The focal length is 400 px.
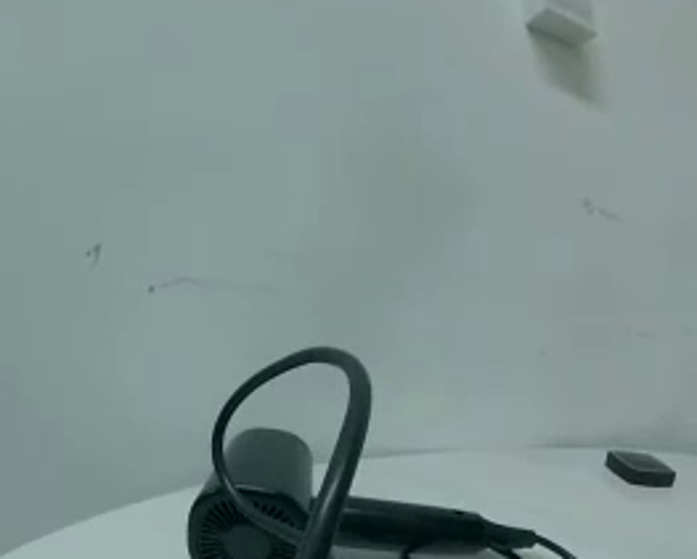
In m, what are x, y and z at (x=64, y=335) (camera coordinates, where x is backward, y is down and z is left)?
(-0.329, 0.039, 0.272)

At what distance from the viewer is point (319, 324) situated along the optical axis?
40.2 cm

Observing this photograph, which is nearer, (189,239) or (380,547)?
(380,547)

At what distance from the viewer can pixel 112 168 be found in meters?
0.36

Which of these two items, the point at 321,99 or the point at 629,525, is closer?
the point at 629,525

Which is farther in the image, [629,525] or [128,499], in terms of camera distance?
[128,499]

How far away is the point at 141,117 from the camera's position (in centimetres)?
36.7

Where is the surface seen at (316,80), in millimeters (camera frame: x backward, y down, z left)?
(-418, -205, 27)

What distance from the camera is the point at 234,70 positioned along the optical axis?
0.40 metres

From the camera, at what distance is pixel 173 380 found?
356 millimetres

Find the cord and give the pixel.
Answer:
(343,425)

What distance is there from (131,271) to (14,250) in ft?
0.41

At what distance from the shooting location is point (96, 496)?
318mm

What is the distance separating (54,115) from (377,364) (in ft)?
1.36

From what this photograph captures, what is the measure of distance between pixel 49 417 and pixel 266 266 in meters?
0.27

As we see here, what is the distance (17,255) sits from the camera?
321 mm

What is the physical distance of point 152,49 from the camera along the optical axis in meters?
0.37

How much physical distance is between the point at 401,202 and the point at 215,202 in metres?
0.19
